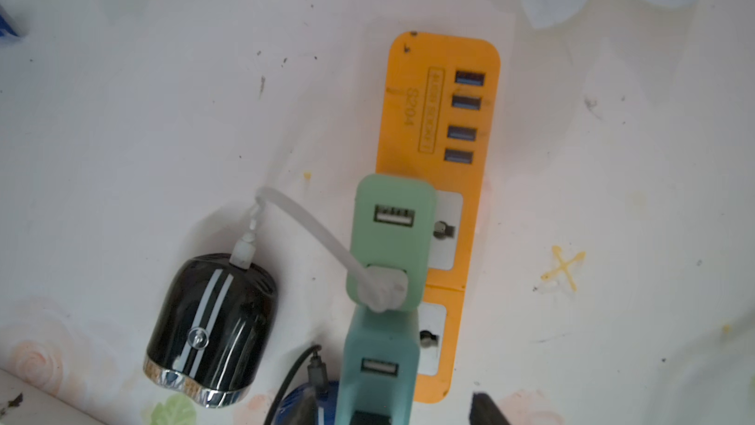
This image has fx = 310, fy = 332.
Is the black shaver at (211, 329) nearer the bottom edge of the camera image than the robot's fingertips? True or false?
false
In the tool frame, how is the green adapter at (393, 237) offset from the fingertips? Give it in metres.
left by 0.001 metres, then up by 0.032 metres, then forward by 0.042 metres
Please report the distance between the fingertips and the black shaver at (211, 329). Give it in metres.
0.116 metres
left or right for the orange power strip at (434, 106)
right
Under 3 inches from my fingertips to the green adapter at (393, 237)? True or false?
true
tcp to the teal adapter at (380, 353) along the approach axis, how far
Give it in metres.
0.015 metres
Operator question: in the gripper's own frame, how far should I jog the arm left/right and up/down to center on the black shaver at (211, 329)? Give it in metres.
left by 0.096 metres, then down by 0.028 metres
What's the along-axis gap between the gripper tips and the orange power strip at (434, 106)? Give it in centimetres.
8.9 centimetres
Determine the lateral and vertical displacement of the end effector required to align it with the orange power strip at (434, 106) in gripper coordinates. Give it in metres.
right by 0.017 metres, then up by 0.071 metres
